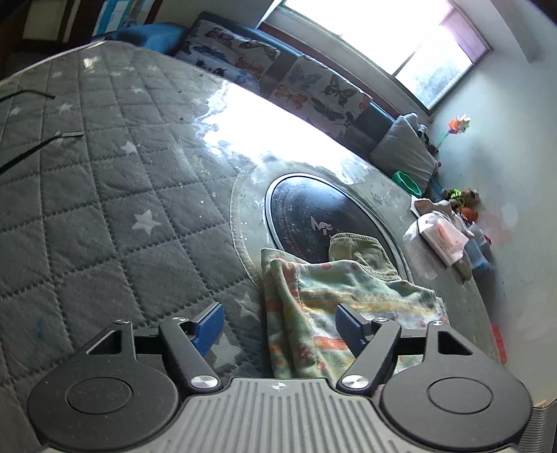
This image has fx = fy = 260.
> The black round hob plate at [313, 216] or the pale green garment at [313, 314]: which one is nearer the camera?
The pale green garment
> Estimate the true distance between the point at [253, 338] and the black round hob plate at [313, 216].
Roughly 19.1cm
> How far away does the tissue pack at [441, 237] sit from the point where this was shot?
Roughly 50.7cm
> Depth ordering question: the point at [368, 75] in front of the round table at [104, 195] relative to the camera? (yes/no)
No
